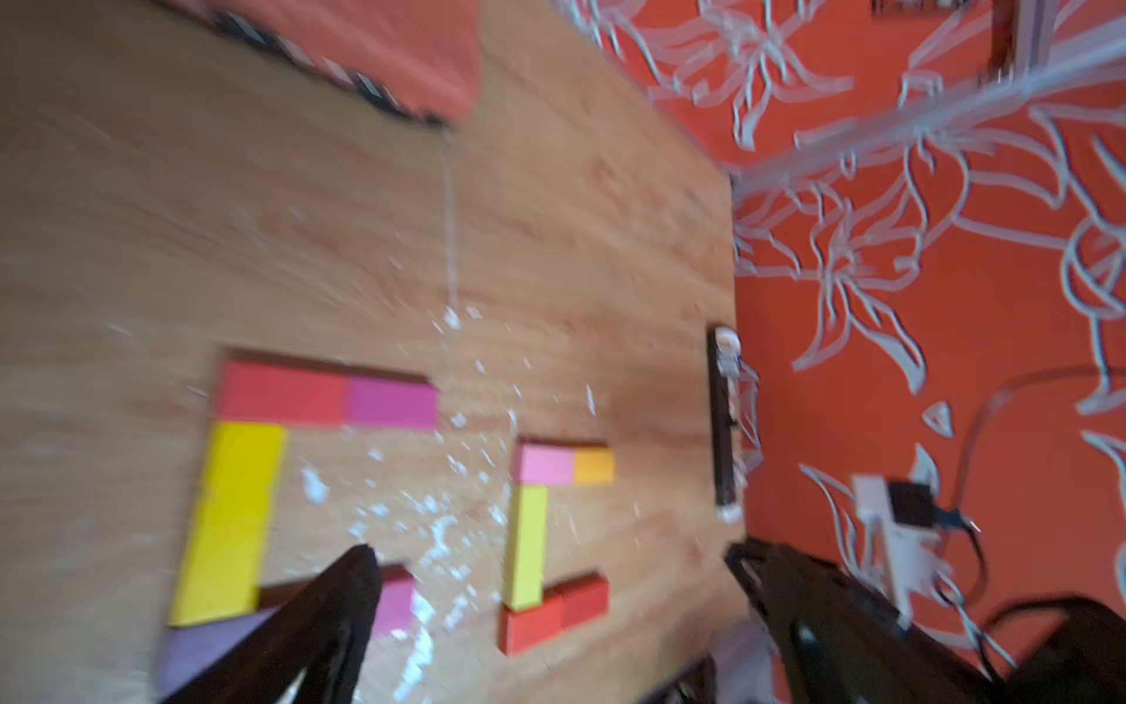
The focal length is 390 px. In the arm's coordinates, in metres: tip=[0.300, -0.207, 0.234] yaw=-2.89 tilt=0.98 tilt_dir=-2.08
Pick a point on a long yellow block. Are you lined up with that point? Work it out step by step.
Long yellow block: pixel (217, 592)
Going straight down, the gripper lands at: (320, 475)
Offset right in the image ≈ -0.044 m
Offset up in the image ≈ -0.047 m
Image right, in the arm's axes = (cos(yaw), sin(yaw)) = (cos(-2.89), sin(-2.89)) = (-0.969, -0.249)
Image up, in the arm's axes = (-sin(yaw), cos(yaw)) = (0.249, -0.969)
Move = offset right * image right + offset up * image up = -0.044 * (-0.969, -0.249) + (-0.047) * (0.249, -0.969) = (0.031, 0.056) m
New position = tip + move = (0.300, -0.207) + (0.031, 0.056) = (0.331, -0.151) m
Distance to move = sqrt(0.031^2 + 0.056^2) = 0.064 m
Lined up (within 0.02 m)? 0.064 >= 0.02, so no
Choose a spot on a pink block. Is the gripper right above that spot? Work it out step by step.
Pink block: pixel (385, 402)
Going straight down, the gripper lands at: (320, 475)
Offset right in the image ≈ 0.029 m
Offset up in the image ≈ 0.042 m
Image right, in the arm's axes = (cos(yaw), sin(yaw)) = (cos(-2.89), sin(-2.89)) = (-0.969, -0.249)
Image up, in the arm's axes = (-sin(yaw), cos(yaw)) = (0.249, -0.969)
Move = offset right * image right + offset up * image up = 0.029 * (-0.969, -0.249) + 0.042 * (0.249, -0.969) = (-0.018, -0.048) m
New position = tip + move = (0.300, -0.207) + (-0.018, -0.048) = (0.282, -0.255) m
Distance to move = sqrt((-0.018)^2 + (-0.048)^2) = 0.051 m
Lined up (within 0.02 m)? 0.051 >= 0.02, so no
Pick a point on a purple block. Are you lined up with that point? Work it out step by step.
Purple block: pixel (197, 646)
Going straight down, the gripper lands at: (320, 475)
Offset right in the image ≈ -0.048 m
Offset up in the image ≈ -0.068 m
Image right, in the arm's axes = (cos(yaw), sin(yaw)) = (cos(-2.89), sin(-2.89)) = (-0.969, -0.249)
Image up, in the arm's axes = (-sin(yaw), cos(yaw)) = (0.249, -0.969)
Move = offset right * image right + offset up * image up = -0.048 * (-0.969, -0.249) + (-0.068) * (0.249, -0.969) = (0.030, 0.078) m
New position = tip + move = (0.300, -0.207) + (0.030, 0.078) = (0.330, -0.129) m
Distance to move = sqrt(0.030^2 + 0.078^2) = 0.084 m
Lined up (within 0.02 m)? 0.084 >= 0.02, so no
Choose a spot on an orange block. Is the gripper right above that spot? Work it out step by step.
Orange block: pixel (529, 626)
Going straight down, the gripper lands at: (320, 475)
Offset right in the image ≈ 0.156 m
Offset up in the image ≈ -0.124 m
Image right, in the arm's axes = (cos(yaw), sin(yaw)) = (cos(-2.89), sin(-2.89)) = (-0.969, -0.249)
Image up, in the arm's axes = (-sin(yaw), cos(yaw)) = (0.249, -0.969)
Move = offset right * image right + offset up * image up = 0.156 * (-0.969, -0.249) + (-0.124) * (0.249, -0.969) = (-0.182, 0.081) m
New position = tip + move = (0.300, -0.207) + (-0.182, 0.081) = (0.118, -0.126) m
Distance to move = sqrt((-0.182)^2 + 0.081^2) = 0.199 m
Lined up (within 0.02 m)? 0.199 >= 0.02, so no
